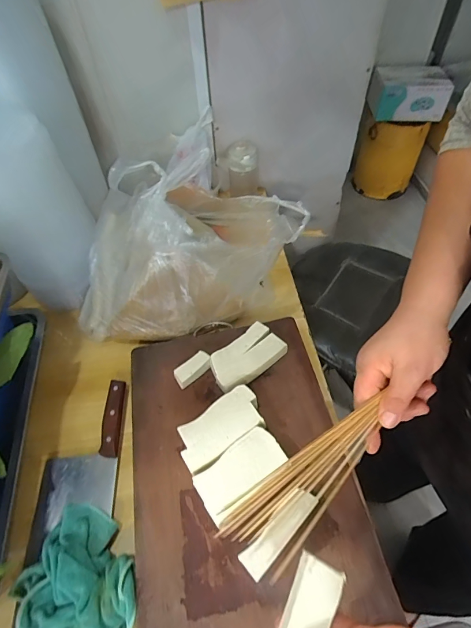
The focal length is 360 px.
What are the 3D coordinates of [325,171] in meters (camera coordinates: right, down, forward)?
(0.249, -0.397, 1.004)

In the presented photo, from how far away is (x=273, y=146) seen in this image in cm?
92.7

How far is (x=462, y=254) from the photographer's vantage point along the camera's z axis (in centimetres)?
35.8

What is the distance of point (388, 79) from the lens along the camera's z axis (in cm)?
177.0

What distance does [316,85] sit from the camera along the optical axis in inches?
33.72

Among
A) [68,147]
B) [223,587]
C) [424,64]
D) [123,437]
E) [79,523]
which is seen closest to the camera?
[223,587]

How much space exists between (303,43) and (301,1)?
0.252ft

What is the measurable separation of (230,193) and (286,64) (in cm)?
30.6

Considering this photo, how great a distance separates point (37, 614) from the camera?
1.411ft

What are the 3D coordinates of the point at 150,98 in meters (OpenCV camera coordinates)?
(-0.197, -0.497, 0.835)

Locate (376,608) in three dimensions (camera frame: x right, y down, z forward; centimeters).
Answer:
(16.1, 33.7, 41.4)

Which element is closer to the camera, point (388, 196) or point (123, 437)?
point (123, 437)

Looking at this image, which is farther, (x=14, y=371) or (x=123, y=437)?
(x=123, y=437)

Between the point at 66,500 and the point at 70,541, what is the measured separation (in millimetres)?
62

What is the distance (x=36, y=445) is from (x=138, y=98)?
28.81 inches

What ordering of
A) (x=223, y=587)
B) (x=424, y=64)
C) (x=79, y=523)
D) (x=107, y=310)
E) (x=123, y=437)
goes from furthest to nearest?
1. (x=424, y=64)
2. (x=107, y=310)
3. (x=123, y=437)
4. (x=79, y=523)
5. (x=223, y=587)

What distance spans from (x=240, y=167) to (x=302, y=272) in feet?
1.254

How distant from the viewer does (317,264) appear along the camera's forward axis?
3.706 feet

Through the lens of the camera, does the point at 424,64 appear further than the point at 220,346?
Yes

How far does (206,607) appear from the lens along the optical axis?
42.2cm

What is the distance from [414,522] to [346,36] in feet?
4.402

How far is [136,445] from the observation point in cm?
54.6

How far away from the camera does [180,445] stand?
0.542m
